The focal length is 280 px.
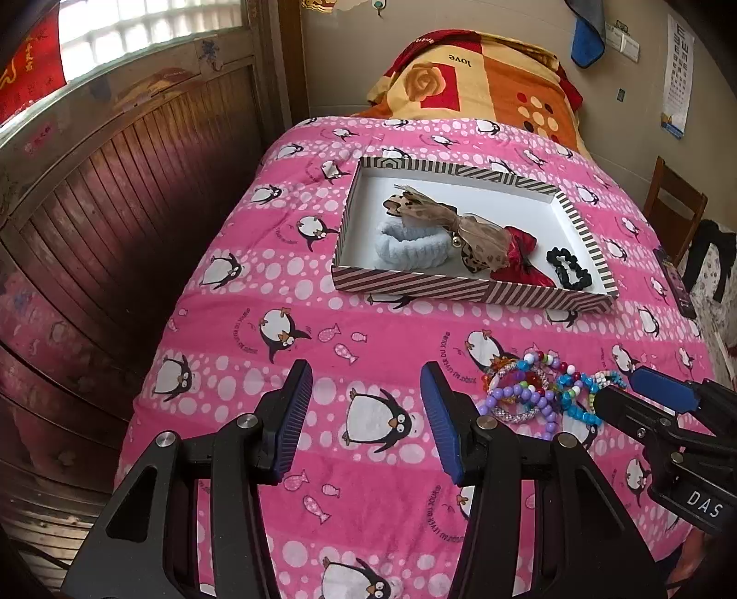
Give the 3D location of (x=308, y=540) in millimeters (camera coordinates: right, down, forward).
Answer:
(-41, 174, 150)

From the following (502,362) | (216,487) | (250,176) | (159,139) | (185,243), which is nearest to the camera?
(216,487)

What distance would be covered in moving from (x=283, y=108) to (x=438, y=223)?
27.11 inches

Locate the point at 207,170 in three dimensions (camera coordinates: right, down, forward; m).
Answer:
(-0.305, -0.256, 0.450)

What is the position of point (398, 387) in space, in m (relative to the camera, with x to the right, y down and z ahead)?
(0.028, 0.070, 0.225)

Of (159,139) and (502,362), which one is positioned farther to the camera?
(159,139)

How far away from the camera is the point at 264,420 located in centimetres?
7.9

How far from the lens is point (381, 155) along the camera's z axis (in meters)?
0.445

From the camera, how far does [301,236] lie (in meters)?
0.326

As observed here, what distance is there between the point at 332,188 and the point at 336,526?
0.402 meters

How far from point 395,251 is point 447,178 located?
0.716 ft

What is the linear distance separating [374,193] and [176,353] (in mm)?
321

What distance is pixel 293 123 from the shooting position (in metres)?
0.703

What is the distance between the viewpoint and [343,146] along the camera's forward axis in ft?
1.482

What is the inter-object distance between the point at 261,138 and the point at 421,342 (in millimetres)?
670

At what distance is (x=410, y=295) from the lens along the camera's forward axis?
0.274 meters

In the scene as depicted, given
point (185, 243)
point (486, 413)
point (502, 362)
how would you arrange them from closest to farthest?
point (486, 413) → point (502, 362) → point (185, 243)

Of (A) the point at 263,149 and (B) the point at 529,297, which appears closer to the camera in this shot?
(B) the point at 529,297

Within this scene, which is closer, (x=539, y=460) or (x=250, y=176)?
(x=539, y=460)

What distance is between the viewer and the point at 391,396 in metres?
0.220

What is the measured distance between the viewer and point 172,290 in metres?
0.406

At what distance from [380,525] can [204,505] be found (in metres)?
0.139

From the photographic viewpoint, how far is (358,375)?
0.759 ft
